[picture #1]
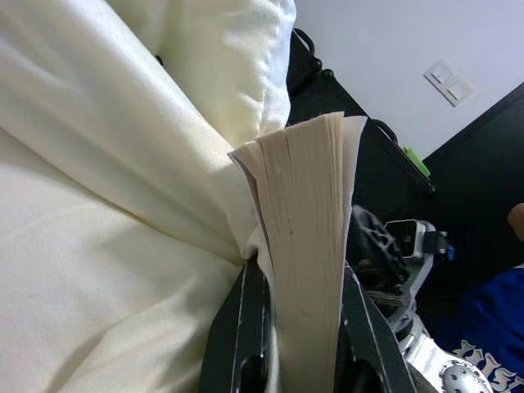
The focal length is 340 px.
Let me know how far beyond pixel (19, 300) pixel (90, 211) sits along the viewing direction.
2 centimetres
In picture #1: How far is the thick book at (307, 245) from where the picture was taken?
8 centimetres
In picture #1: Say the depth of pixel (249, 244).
9 centimetres
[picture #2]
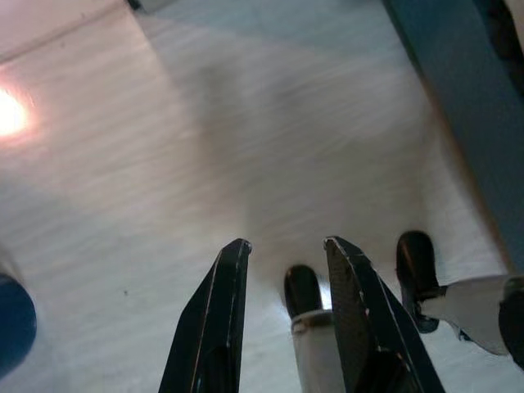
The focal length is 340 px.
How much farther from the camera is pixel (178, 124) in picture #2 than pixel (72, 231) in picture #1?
59 centimetres
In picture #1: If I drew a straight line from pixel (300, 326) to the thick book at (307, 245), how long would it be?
2 centimetres
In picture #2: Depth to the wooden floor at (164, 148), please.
68 centimetres
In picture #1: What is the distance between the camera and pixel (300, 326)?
8 centimetres
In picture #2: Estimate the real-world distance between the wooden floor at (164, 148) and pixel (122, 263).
25 centimetres
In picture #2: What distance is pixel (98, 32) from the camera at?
72 centimetres
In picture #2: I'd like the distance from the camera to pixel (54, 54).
72 centimetres
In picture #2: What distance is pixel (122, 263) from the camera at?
66 centimetres
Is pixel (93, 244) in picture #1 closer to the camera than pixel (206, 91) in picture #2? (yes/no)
yes
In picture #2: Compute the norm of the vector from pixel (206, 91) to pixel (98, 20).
30 centimetres
